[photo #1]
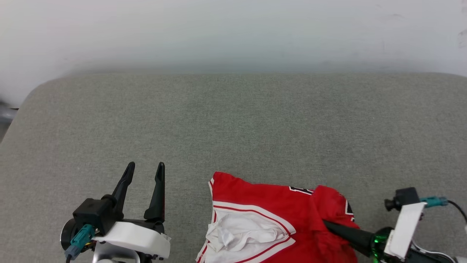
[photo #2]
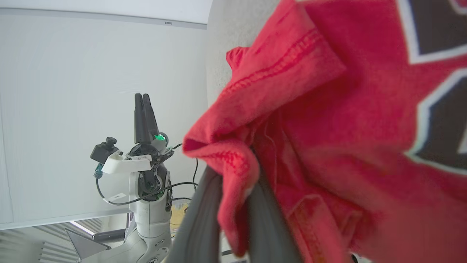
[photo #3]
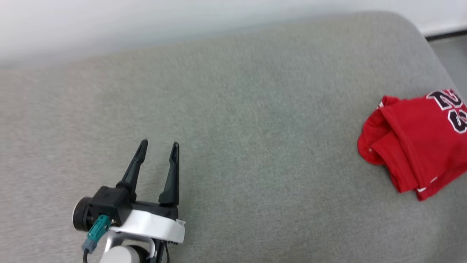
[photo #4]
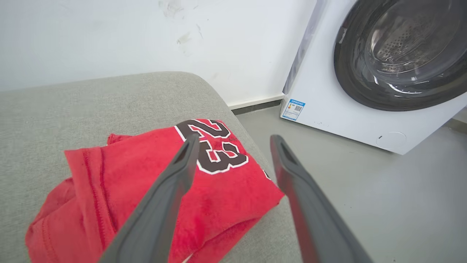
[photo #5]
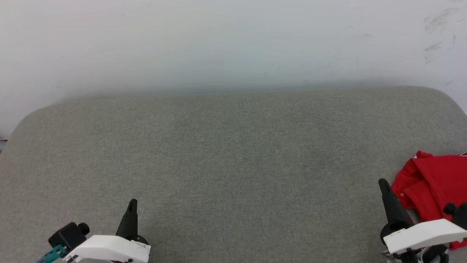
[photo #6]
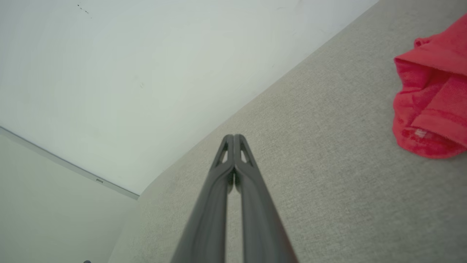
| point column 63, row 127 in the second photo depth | 69.3 cm. |
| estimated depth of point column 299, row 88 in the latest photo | 33.2 cm. |
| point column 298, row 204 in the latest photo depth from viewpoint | 19.6 cm. |
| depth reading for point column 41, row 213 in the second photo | 65.6 cm. |
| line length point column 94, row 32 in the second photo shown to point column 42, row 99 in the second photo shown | 34.3 cm. |
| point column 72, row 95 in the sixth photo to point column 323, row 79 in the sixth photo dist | 85.4 cm. |
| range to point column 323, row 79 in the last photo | 29.2 cm. |
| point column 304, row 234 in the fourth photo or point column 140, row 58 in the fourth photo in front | Point column 304, row 234 in the fourth photo. |
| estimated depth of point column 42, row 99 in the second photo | 67.1 cm. |
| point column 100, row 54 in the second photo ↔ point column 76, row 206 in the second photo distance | 64.0 cm. |
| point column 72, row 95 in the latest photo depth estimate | 66.6 cm. |
